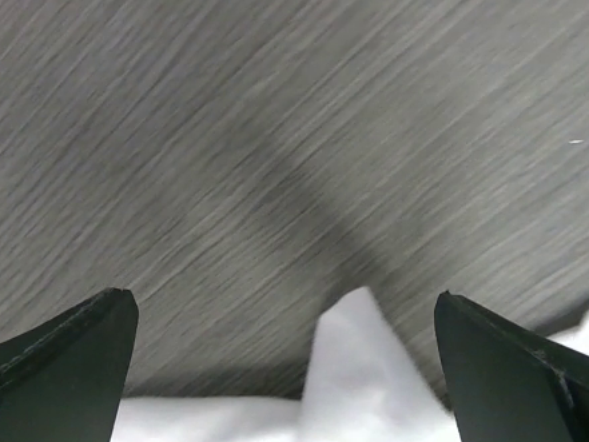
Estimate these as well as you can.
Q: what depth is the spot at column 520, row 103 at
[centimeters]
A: about 17 cm
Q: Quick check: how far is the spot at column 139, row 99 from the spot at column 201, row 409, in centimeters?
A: about 11 cm
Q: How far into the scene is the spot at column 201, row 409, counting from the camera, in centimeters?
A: about 19 cm
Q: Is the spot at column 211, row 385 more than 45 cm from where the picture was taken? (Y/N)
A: N
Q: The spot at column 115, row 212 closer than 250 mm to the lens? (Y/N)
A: Y
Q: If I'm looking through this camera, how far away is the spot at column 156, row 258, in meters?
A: about 0.19 m
